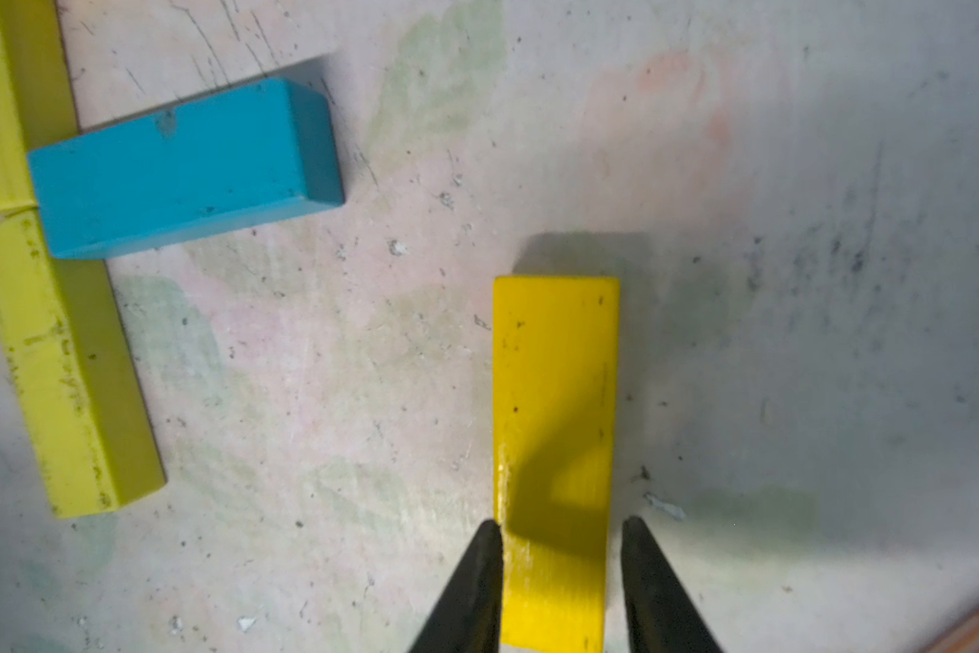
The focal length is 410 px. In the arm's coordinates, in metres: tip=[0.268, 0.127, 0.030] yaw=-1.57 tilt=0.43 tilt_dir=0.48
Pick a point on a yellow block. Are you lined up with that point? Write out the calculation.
Yellow block: pixel (556, 316)
Spot straight below the gripper: (554, 534)
Error right in the image ≈ 0.000 m
Error up in the image ≈ 0.048 m
Image right, in the arm's axes = (cos(yaw), sin(yaw)) = (cos(-1.57), sin(-1.57)) = (0.001, -1.000)
Image up, in the arm's axes = (-sin(yaw), cos(yaw)) = (1.000, 0.001)
Move = error right · image right + error up · image up = 0.000 · (0.001, -1.000) + 0.048 · (1.000, 0.001) = (0.048, 0.000) m
Goal = tip + move = (0.268, 0.127) + (0.048, 0.000) = (0.316, 0.127) m
Distance to move = √(0.048² + 0.000²) = 0.048 m
Lined up (within 0.02 m)? 0.048 ≥ 0.02, so no
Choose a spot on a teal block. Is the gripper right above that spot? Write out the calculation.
Teal block: pixel (210, 167)
Spot straight below the gripper: (554, 534)
Error right in the image ≈ -0.096 m
Error up in the image ≈ 0.083 m
Image right, in the arm's axes = (cos(yaw), sin(yaw)) = (cos(-1.57), sin(-1.57)) = (0.001, -1.000)
Image up, in the arm's axes = (-sin(yaw), cos(yaw)) = (1.000, 0.001)
Move = error right · image right + error up · image up = -0.096 · (0.001, -1.000) + 0.083 · (1.000, 0.001) = (0.083, 0.096) m
Goal = tip + move = (0.268, 0.127) + (0.083, 0.096) = (0.351, 0.223) m
Distance to move = √(0.083² + 0.096²) = 0.127 m
Lined up (within 0.02 m)? 0.127 ≥ 0.02, so no
